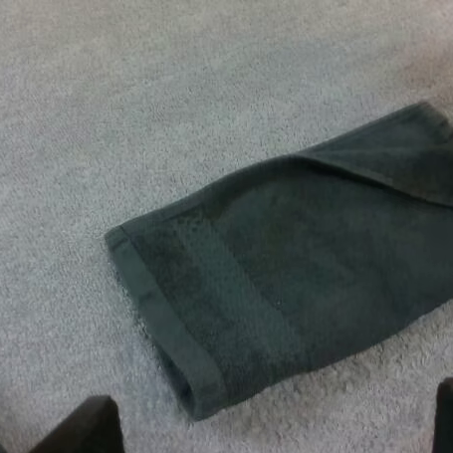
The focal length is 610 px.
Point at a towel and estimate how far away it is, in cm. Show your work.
Position in the image: (315, 279)
Opposite edges: (293, 154), (379, 342)
Size in pixels = √((379 - 293)² + (342 - 154)²) = 207 px
Physical size ≈ 14.4 cm
Depth = focal length × physical size / size in pixels = 610 × 14.4 / 207 = 42.4 cm
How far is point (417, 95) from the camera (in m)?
0.502
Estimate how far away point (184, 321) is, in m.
0.368
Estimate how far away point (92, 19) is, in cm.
46.6
